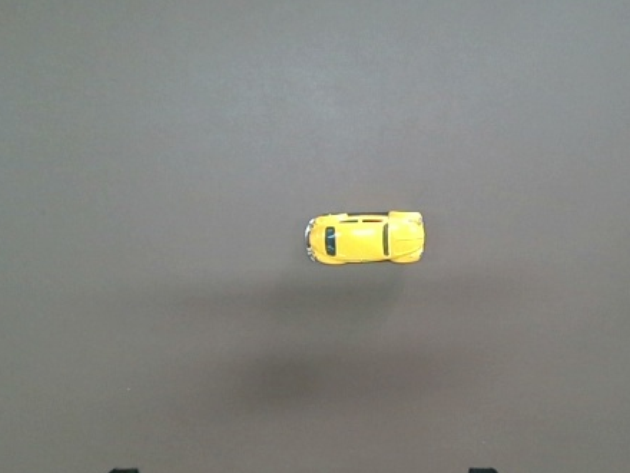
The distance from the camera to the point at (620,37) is 502 millimetres.
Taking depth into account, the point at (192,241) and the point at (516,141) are 317 millimetres apart.
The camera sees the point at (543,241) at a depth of 523 millimetres.
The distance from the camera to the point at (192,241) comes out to 530 millimetres.
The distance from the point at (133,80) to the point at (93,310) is 218 millimetres.
